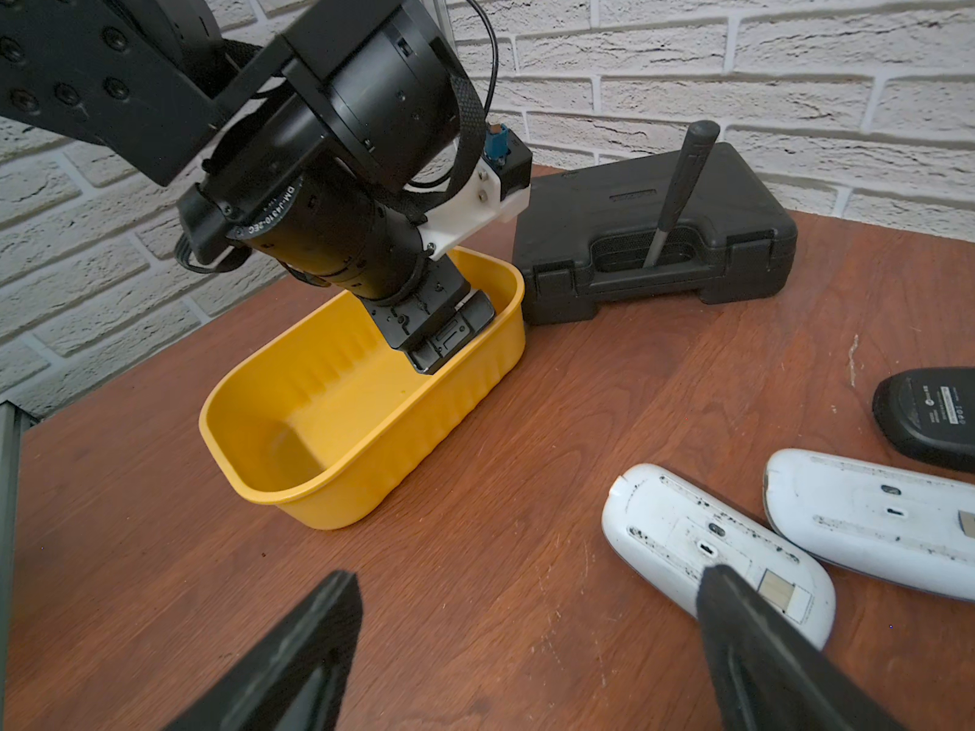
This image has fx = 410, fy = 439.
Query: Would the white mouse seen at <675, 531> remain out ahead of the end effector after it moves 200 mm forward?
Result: No
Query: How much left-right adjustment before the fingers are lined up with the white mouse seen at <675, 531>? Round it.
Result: From here, 3 in right.
